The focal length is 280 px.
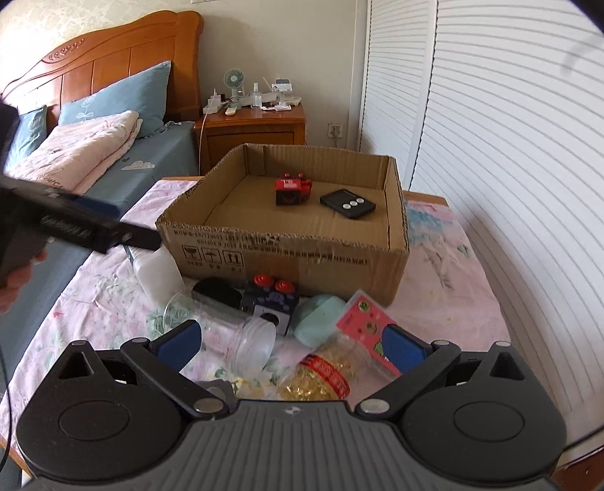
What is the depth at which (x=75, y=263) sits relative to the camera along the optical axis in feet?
1.516

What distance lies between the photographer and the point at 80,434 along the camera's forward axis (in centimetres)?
3.6

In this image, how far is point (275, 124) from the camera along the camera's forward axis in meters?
1.059

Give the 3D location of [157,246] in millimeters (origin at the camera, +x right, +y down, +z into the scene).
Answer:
(-104, -11, 202)

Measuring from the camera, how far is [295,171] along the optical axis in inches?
17.85

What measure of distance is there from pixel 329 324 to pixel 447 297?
15.3 centimetres

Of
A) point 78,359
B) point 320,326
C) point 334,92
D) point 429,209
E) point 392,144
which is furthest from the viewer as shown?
point 334,92

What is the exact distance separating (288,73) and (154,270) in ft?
4.582

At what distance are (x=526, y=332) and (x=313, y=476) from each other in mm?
486

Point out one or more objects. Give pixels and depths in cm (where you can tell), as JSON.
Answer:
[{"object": "wooden nightstand", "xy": [251, 130], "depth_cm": 107.6}, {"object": "clear jar", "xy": [234, 336]}, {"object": "bed", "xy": [113, 159], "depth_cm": 82.9}, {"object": "pink card case", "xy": [364, 321], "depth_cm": 23.8}]

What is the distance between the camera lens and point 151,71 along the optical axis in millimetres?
954

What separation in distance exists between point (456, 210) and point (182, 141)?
982 millimetres

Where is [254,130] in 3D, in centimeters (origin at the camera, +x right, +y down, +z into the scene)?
(-15.2, -53.6, 107.4)

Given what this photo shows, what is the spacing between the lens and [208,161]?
116.2cm

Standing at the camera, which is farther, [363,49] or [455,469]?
[363,49]

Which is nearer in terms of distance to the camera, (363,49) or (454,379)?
(454,379)

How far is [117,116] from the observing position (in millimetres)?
896

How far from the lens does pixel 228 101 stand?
1196 mm
